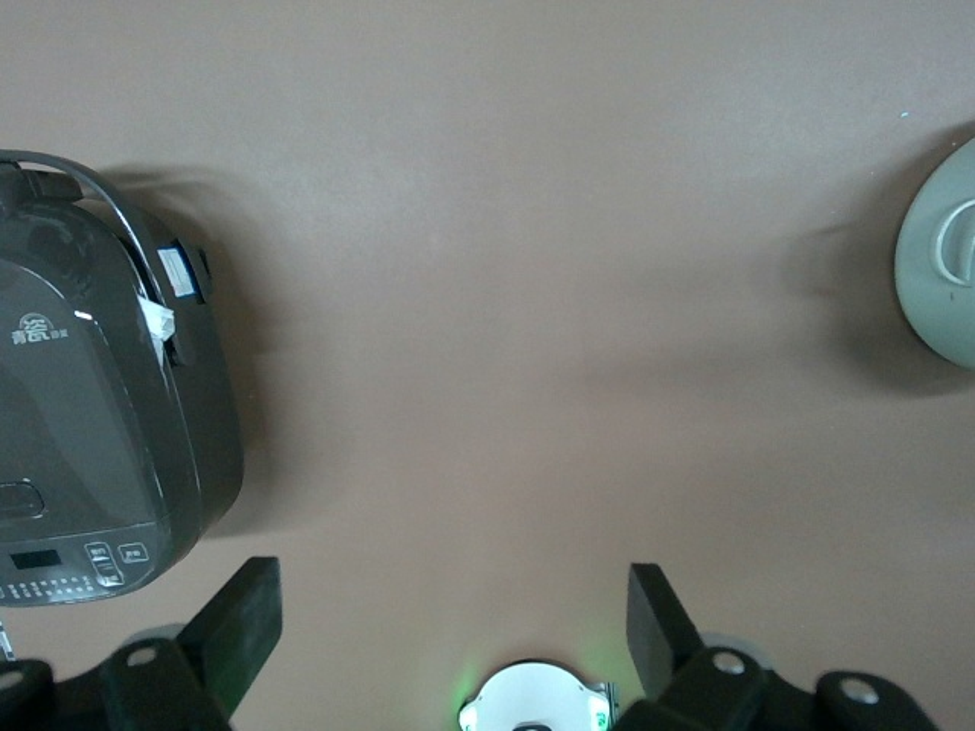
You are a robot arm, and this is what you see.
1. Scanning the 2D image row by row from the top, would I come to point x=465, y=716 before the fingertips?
No.
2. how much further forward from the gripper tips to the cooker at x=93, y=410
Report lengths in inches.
About 11.7 inches.
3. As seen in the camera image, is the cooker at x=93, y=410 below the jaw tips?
No.
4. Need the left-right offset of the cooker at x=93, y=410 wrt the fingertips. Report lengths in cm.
Left by 30.3 centimetres.
